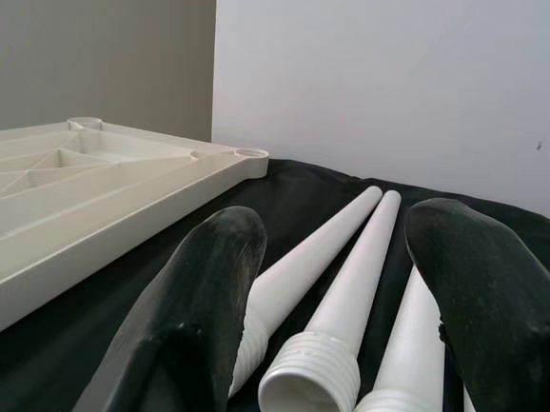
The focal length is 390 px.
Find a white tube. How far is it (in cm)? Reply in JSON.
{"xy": [282, 285], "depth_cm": 28.0}
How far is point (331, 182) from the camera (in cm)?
61.4
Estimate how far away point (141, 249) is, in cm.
36.0
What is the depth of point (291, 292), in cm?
28.0
